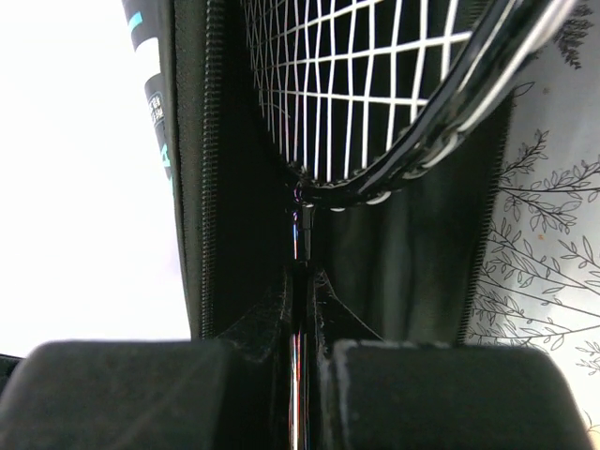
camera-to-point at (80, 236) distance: 64.8 cm.
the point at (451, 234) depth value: 16.0 cm.
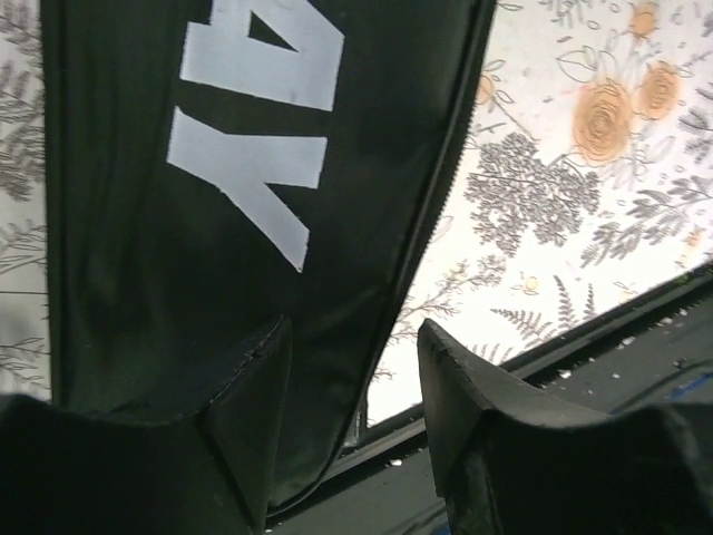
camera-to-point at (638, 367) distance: 27.8 cm.
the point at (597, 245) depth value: 24.2 cm.
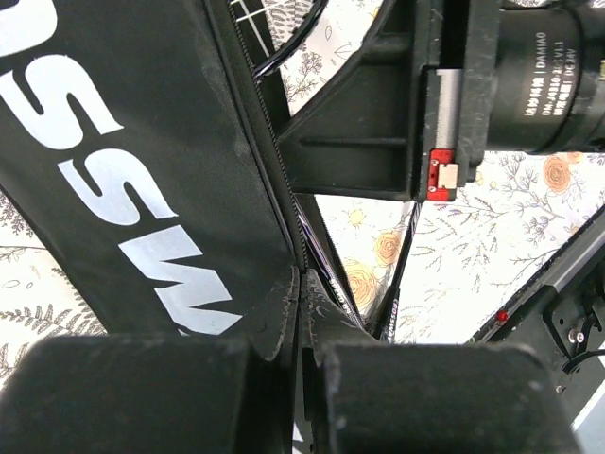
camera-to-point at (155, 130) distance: 15.4 cm.
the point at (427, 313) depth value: 31.3 cm.
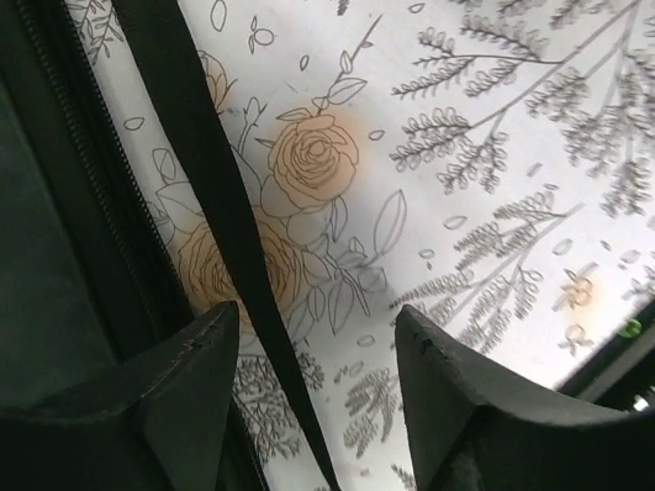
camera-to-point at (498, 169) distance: 14.9 cm.
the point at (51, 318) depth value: 14.1 cm.
